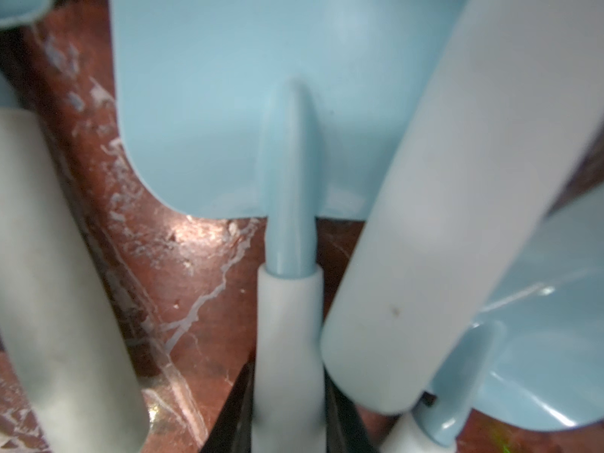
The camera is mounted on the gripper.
(1) Given 12 centimetres, is the spot at (x=5, y=336) nearer the camera than that?
Solution: Yes
(2) Camera distance of the spot at (x=545, y=398) in centimeters?
Solution: The spot at (x=545, y=398) sits about 8.9 centimetres away.
(3) Length of the straight line joining the spot at (x=328, y=135) and the spot at (x=545, y=398) in centimeters?
Solution: The distance is about 10.9 centimetres.
(4) Could you tell me how far apart the spot at (x=74, y=128) and the spot at (x=5, y=336) really are in centimeters?
Solution: About 5.3 centimetres.
(5) Depth to the spot at (x=116, y=116), please. Report lengths in centimeters.
Solution: I'd say 6.1 centimetres.
